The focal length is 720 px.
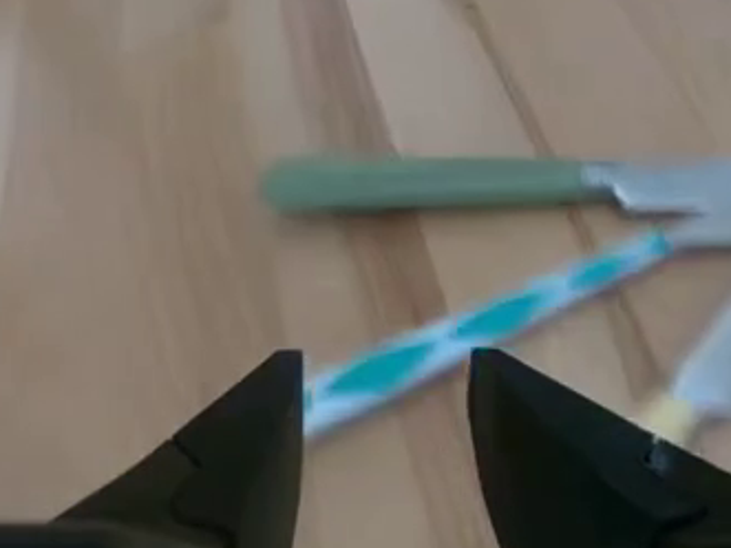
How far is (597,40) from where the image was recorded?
0.814ft

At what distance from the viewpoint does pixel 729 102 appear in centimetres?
22.6

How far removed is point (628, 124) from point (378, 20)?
0.327 feet

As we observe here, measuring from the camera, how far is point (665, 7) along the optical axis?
0.828ft

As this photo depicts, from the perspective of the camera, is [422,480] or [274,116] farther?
[274,116]

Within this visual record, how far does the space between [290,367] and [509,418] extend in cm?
2.9

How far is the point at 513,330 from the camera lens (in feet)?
0.627

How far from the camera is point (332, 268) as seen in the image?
0.693ft

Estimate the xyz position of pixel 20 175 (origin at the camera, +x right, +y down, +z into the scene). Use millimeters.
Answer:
(-125, -35, 249)

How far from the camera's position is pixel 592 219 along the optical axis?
209 millimetres

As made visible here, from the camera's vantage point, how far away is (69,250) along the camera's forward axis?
0.228 m

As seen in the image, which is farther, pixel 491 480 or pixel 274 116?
pixel 274 116

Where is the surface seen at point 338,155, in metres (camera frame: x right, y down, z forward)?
(-0.009, -0.039, 0.233)

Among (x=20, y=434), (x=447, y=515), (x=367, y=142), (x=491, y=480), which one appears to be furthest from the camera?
(x=367, y=142)

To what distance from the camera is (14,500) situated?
184 millimetres

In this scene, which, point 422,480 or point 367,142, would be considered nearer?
point 422,480

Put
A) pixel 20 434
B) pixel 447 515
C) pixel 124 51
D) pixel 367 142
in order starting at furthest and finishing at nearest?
pixel 124 51, pixel 367 142, pixel 20 434, pixel 447 515

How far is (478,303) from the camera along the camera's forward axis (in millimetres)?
198

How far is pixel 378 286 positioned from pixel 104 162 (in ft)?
0.372

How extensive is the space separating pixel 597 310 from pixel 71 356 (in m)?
0.148

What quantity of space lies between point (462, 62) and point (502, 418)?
184 millimetres

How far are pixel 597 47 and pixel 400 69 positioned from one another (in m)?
0.067

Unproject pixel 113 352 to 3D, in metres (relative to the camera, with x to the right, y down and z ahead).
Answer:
(-0.074, 0.023, 0.205)
